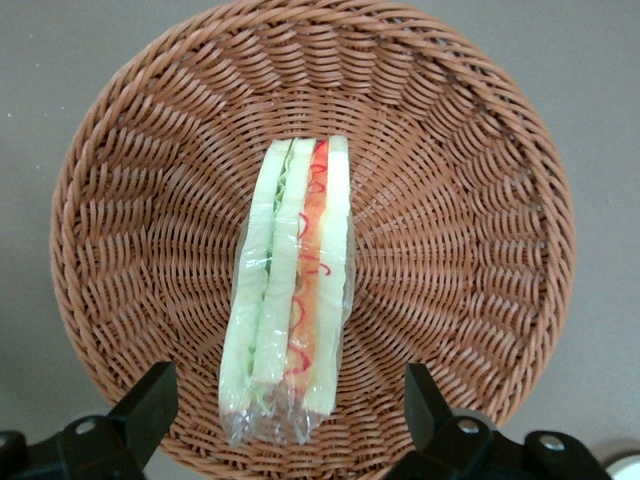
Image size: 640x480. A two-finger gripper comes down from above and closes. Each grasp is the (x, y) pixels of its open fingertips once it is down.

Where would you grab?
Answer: [[200, 308], [383, 296]]

